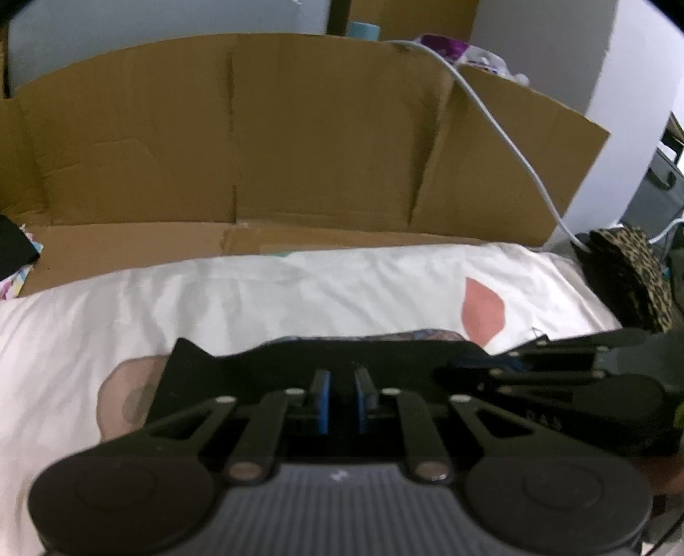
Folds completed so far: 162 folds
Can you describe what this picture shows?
A black gripper is over dark fabric lying on a white cloth, with brown cardboard standing behind it and a white cable hanging over the cardboard.
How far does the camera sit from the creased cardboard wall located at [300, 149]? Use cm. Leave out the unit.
30.0
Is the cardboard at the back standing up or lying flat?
Standing up
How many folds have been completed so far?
162 folds
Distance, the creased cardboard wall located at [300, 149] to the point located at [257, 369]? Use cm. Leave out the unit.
22.1
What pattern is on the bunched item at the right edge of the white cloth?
Leopard print
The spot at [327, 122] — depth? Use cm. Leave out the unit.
28.3
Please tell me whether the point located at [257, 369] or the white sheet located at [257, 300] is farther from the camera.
white sheet
